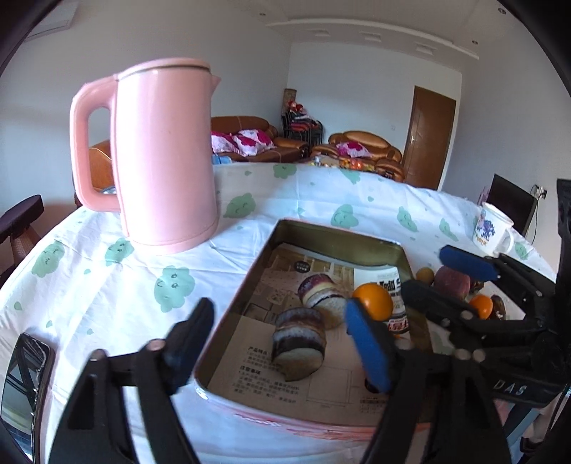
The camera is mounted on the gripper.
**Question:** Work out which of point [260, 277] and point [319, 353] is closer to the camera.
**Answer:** point [319, 353]

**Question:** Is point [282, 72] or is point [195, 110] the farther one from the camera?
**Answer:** point [282, 72]

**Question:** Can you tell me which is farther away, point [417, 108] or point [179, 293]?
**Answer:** point [417, 108]

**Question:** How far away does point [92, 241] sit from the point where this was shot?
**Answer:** 23.0 centimeters

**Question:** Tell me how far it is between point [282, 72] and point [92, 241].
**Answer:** 479.4 centimeters

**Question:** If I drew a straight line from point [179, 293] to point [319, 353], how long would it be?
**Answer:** 14.3 centimeters

